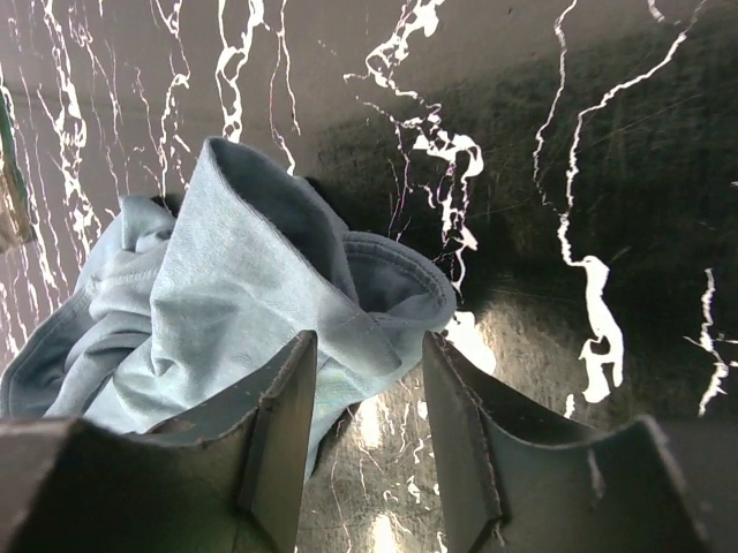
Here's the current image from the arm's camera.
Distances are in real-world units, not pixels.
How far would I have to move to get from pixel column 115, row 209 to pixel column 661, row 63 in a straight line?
34.8 cm.
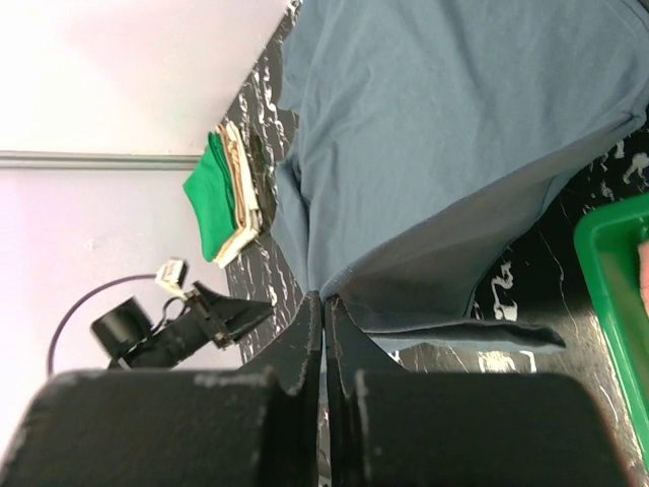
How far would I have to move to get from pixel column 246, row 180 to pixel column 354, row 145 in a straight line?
32.9 cm.
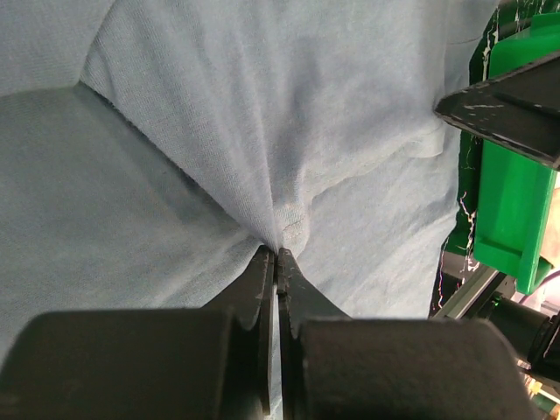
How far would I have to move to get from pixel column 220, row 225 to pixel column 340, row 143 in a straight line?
7.6 cm.
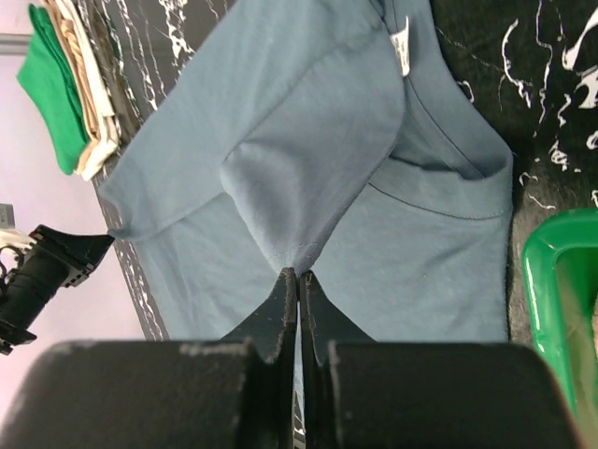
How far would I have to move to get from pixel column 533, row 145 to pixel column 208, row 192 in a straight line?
32.4 cm.
